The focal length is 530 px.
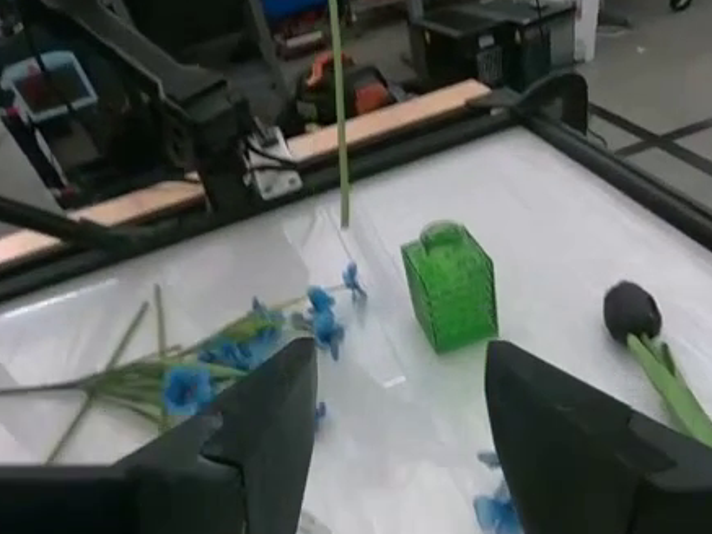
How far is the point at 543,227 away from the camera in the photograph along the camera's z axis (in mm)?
477

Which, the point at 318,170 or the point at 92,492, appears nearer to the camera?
the point at 92,492

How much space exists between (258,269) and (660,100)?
240.2 cm

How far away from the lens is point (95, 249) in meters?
0.599

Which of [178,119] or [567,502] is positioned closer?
[567,502]

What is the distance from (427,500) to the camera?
0.308 m

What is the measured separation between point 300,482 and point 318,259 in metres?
0.436

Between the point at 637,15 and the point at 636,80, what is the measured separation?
3.042ft

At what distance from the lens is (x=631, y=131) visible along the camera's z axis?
85.20 inches

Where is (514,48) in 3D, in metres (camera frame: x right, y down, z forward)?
(0.604, -0.838, 2.001)

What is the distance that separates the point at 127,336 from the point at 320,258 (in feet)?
0.641

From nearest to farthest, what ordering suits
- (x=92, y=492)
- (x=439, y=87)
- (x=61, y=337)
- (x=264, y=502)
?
(x=92, y=492)
(x=264, y=502)
(x=61, y=337)
(x=439, y=87)

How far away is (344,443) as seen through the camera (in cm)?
35.1

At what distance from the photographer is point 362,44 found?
141.47 inches

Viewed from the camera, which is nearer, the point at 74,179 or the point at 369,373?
the point at 369,373

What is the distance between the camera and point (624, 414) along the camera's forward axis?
72mm

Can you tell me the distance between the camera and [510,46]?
200.7 centimetres

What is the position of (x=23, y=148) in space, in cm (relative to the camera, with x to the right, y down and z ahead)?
(-151.4, -53.8, 237.4)

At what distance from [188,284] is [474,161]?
33.9 cm

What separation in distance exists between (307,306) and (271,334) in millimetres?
56

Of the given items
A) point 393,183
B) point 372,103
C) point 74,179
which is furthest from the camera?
point 74,179

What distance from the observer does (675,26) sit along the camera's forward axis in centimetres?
286.3

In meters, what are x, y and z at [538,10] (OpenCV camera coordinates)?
(0.696, -0.980, 1.994)
